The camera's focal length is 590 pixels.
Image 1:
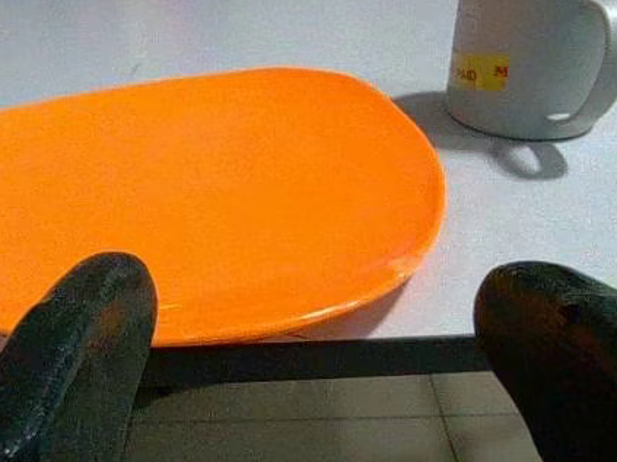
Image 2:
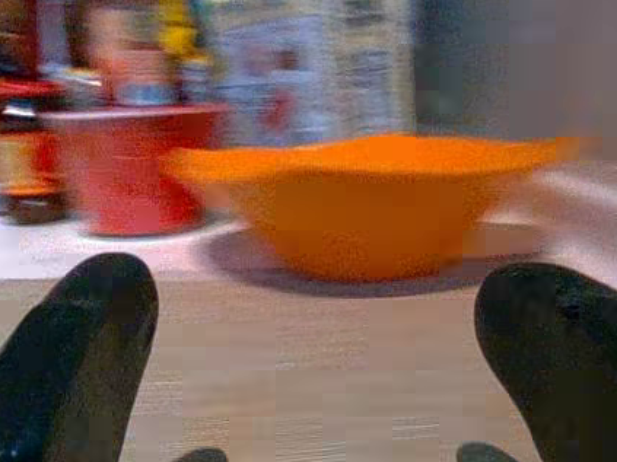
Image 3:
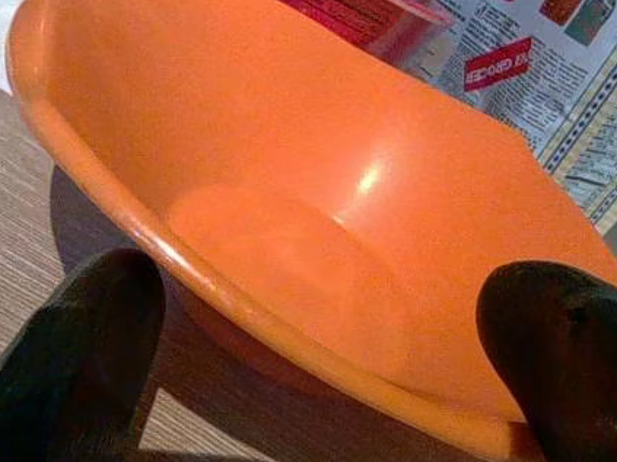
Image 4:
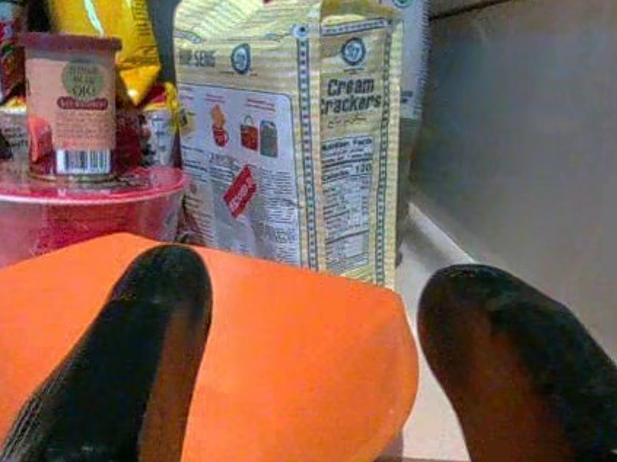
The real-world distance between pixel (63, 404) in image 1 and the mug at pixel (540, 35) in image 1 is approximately 268 millimetres.
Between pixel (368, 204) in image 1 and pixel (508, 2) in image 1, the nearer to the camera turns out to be pixel (368, 204) in image 1.
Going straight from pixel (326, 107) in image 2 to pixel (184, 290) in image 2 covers 186 millimetres.
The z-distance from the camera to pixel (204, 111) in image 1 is 316 millimetres.
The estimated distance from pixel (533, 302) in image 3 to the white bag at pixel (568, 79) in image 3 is 205 millimetres.
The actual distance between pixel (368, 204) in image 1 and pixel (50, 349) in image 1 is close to 170 millimetres.
